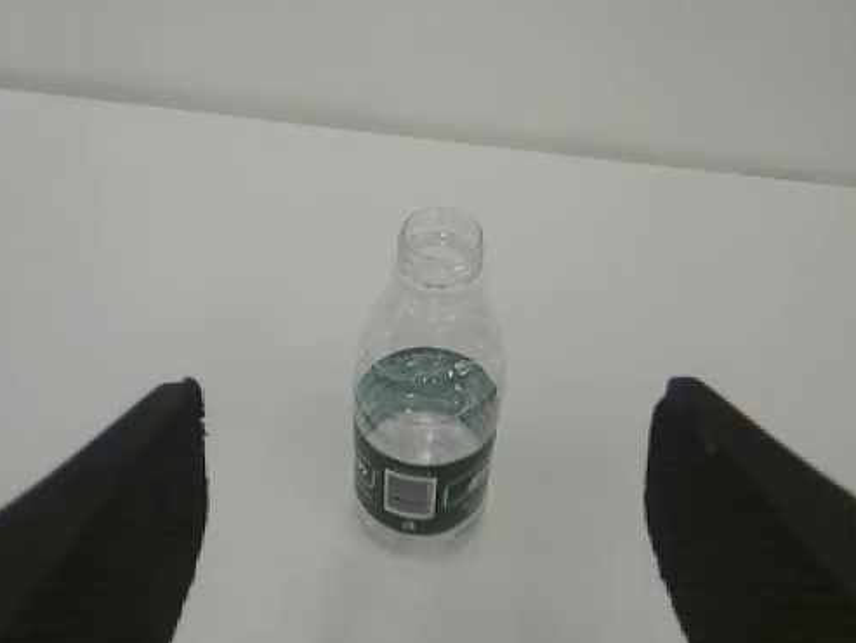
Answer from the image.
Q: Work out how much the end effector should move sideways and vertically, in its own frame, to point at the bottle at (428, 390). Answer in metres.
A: 0.004m to the right, 0.111m down
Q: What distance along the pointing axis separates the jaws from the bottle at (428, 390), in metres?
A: 0.164m
